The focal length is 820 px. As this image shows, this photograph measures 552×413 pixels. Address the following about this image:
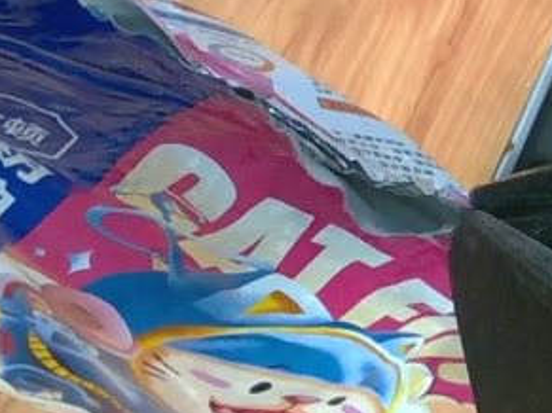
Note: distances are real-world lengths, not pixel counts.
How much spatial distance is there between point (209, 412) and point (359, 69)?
0.983 feet

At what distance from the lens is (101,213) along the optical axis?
188mm

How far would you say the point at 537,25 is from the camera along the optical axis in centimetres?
56.4

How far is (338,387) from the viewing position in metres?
0.231

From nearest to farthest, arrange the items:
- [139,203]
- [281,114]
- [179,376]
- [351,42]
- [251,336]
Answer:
1. [281,114]
2. [139,203]
3. [251,336]
4. [179,376]
5. [351,42]

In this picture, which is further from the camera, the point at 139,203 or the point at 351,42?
the point at 351,42

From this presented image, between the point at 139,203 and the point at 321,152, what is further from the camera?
the point at 139,203

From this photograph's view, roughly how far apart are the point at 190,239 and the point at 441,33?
1.255ft

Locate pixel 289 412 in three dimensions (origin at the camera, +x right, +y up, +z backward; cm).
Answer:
(0.3, -5.8, -24.2)

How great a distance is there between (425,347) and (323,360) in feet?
0.087

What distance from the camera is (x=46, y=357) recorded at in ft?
0.877

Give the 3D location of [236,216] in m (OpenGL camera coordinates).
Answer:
(-0.009, -0.002, -0.173)

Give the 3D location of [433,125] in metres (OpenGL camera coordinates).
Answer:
(0.098, 0.052, -0.522)

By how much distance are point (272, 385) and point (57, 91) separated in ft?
0.369

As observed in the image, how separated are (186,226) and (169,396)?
82 millimetres

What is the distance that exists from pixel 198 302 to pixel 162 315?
0.014m

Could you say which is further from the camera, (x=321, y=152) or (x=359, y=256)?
(x=359, y=256)

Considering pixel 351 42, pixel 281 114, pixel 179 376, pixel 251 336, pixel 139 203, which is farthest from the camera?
pixel 351 42

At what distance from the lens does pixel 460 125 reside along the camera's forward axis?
20.96 inches

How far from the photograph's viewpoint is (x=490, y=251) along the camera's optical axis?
0.433ft

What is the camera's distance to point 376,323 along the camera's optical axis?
0.674 ft

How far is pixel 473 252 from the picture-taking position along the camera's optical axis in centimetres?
14.1

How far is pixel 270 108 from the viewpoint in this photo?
0.470 ft
